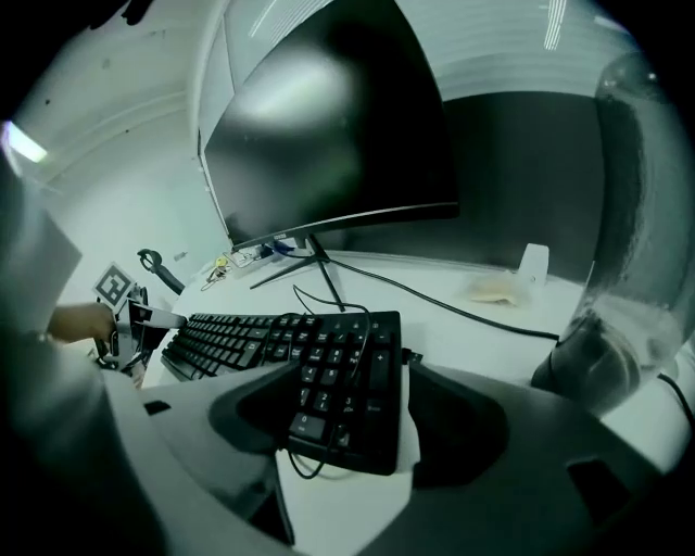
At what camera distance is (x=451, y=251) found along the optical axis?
25.0 centimetres

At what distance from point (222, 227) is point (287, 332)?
3172mm

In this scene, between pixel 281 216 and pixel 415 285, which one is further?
pixel 281 216

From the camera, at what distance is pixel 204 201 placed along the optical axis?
204.1 cm

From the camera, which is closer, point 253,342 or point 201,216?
point 253,342

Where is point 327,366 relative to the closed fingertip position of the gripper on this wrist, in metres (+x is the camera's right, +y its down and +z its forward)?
(-0.012, 0.023, 0.028)

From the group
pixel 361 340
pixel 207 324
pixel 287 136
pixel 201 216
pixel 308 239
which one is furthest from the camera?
pixel 201 216

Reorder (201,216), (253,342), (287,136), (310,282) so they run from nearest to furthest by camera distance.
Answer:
(253,342) < (287,136) < (310,282) < (201,216)

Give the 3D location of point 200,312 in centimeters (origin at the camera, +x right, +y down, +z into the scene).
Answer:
(-46.5, 10.1, 40.9)

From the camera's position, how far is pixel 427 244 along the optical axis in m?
0.274

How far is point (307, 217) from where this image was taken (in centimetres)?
25.7

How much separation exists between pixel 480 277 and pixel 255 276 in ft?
1.985

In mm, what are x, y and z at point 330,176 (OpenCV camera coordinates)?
(-24, -140, 200)

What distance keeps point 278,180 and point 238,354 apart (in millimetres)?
277

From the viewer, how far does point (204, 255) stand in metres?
2.258

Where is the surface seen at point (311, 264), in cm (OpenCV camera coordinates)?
(-10.1, -4.2, 43.5)

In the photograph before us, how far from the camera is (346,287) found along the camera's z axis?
0.291 m

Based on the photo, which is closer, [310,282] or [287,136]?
[287,136]

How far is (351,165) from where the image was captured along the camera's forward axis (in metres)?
0.178

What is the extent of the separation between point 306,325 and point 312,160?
0.221 m

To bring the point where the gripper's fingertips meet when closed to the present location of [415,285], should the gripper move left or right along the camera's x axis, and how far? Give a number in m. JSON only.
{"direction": "right", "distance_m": 0.109}

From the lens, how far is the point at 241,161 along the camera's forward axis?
0.277 meters

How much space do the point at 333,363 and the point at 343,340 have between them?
23 mm

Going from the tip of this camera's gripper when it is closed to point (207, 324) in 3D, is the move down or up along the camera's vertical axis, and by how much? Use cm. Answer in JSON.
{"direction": "down", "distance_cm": 2.5}

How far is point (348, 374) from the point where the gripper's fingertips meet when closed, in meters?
0.031

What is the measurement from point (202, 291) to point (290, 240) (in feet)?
1.599

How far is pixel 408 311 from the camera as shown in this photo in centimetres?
20.3
